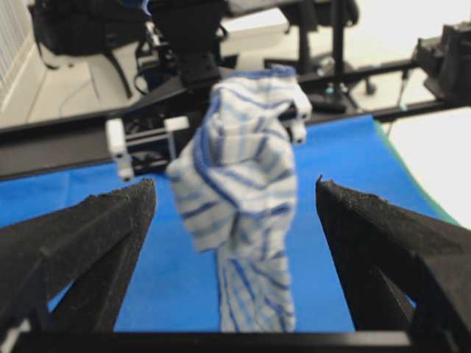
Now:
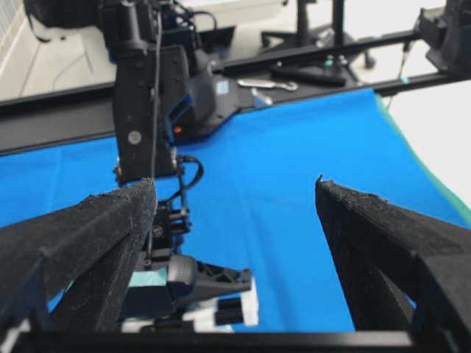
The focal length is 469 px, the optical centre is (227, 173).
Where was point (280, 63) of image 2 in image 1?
hidden
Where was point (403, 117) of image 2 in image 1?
[402, 143]
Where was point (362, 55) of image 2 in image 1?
[362, 83]
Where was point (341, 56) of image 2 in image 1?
[341, 84]
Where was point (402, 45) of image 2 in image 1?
[400, 73]
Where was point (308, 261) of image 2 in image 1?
[310, 282]
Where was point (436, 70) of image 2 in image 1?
[433, 97]
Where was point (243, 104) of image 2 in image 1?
hidden
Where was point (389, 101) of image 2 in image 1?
[389, 128]
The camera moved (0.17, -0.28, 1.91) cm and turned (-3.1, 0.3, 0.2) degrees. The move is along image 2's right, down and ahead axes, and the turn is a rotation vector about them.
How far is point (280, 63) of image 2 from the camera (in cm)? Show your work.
Match in image 1: hidden, so can't triangulate
Depth: about 91.4 cm
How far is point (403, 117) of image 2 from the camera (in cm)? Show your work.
Match in image 1: (402, 143)
Lens distortion: small
Without the rotation = (402, 143) rotated by (3.1, -0.3, -0.2) degrees = (400, 117)
Parallax in x = 400 - 403 = -3 px, too small to triangulate
Depth: about 73.3 cm
